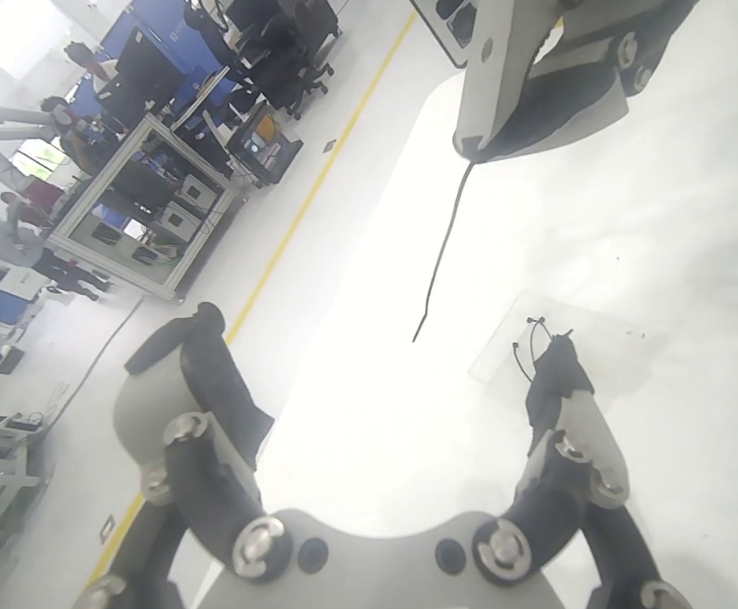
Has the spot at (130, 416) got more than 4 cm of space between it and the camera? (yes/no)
Yes
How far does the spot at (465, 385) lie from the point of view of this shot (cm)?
Roughly 32 cm
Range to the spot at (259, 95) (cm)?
Roughly 370 cm
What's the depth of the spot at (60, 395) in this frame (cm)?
Roughly 359 cm
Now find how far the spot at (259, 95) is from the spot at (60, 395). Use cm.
Roughly 388 cm
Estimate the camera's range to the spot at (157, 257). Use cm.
Roughly 288 cm
